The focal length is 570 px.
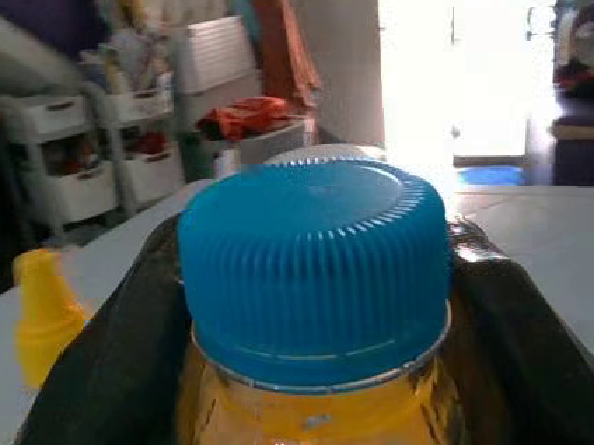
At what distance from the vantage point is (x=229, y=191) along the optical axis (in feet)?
0.237

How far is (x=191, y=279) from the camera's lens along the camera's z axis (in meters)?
0.064

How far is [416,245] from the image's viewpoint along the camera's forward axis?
0.201ft

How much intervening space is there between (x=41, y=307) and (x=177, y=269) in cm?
15.6

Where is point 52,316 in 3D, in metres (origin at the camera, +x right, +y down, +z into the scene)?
(-0.090, 0.035, 0.205)

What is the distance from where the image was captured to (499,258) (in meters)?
0.076

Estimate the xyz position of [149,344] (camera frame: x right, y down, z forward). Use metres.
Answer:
(-0.016, 0.013, 0.061)

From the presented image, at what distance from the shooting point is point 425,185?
0.069 meters

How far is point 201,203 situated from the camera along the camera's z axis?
0.230ft

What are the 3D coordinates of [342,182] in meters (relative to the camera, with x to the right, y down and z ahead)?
(0.006, -0.005, 0.071)

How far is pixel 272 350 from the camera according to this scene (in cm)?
6.0

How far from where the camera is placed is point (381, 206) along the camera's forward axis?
0.065 m

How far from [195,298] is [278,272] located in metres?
0.012

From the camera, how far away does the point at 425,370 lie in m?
0.068
